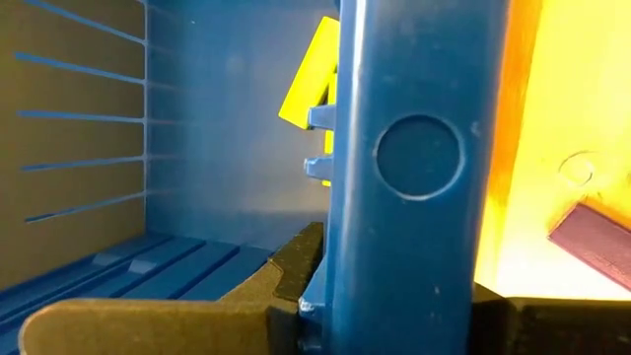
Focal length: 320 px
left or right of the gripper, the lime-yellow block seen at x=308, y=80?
Easy: left.
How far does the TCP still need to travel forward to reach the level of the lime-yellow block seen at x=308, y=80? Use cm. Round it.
16 centimeters in the pointing direction.
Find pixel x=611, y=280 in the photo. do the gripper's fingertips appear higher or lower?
The gripper's fingertips are higher in the photo.
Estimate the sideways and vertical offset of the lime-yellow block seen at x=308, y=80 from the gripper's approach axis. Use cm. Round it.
Move the gripper 2 centimeters left and 4 centimeters up.
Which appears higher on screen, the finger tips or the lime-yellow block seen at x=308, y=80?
In the picture, the lime-yellow block seen at x=308, y=80 appears higher than the finger tips.
